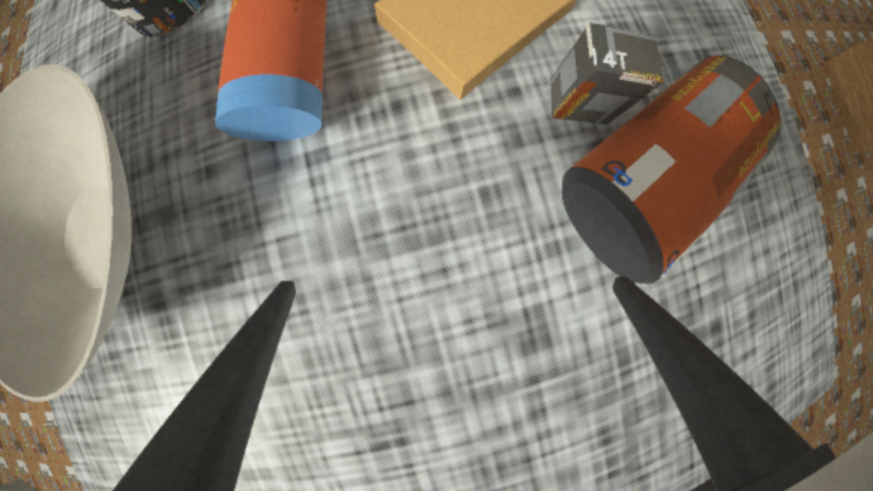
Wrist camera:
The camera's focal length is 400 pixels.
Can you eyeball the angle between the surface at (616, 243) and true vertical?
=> 0 degrees
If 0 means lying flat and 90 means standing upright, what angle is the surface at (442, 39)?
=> 0 degrees
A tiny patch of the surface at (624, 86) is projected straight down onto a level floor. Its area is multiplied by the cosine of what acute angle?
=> 90 degrees
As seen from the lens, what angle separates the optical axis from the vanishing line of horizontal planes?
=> 88 degrees
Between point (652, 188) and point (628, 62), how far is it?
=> 55 millimetres
